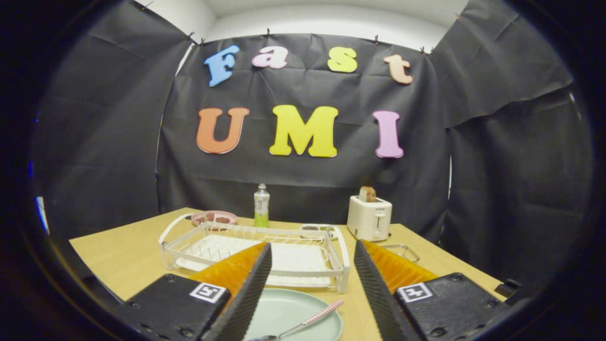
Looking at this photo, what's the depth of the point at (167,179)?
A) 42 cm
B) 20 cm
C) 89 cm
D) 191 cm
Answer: C) 89 cm
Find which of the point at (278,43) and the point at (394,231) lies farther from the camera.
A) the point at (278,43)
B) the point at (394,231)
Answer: A) the point at (278,43)
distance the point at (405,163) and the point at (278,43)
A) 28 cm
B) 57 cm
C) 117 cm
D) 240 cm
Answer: C) 117 cm
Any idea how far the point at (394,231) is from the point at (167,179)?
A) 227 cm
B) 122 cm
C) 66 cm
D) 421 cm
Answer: B) 122 cm
